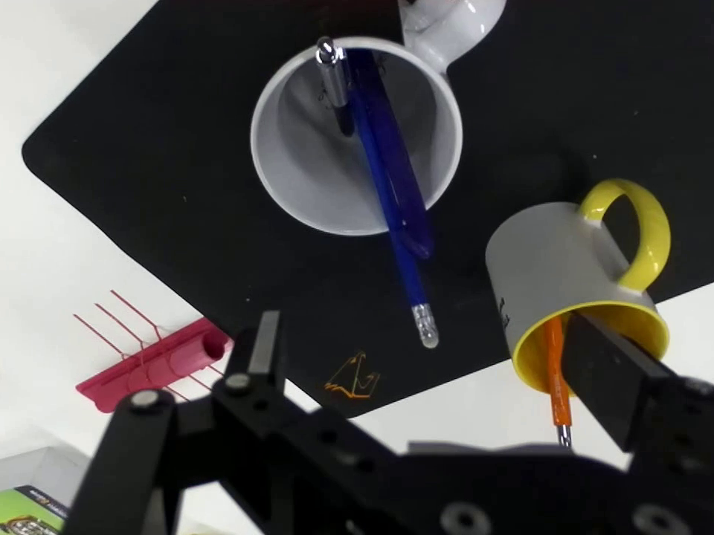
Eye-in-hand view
Looking at this photo, what's the depth of the spot at column 42, row 443 in cm?

It's roughly 61.7 centimeters from the lens.

How far from the yellow mug at pixel column 557, row 270 is the slim blue pencil at pixel column 393, row 216 in cm?

Straight line: 12.2 centimeters.

does the spot at column 699, row 150 sit further than 20 centimeters away from the lens

Yes

Work out how far the yellow mug at pixel column 557, row 270 is from the camera's viewpoint. (in cm)

It's about 29.9 centimeters away.

Estimate the camera's range to the slim blue pencil at pixel column 393, row 216. (in cm)

About 22.3 centimeters.

Work out how far the spot at column 161, row 304 is from the camera's viewpoint. (in cm)

The depth is 43.5 centimeters.

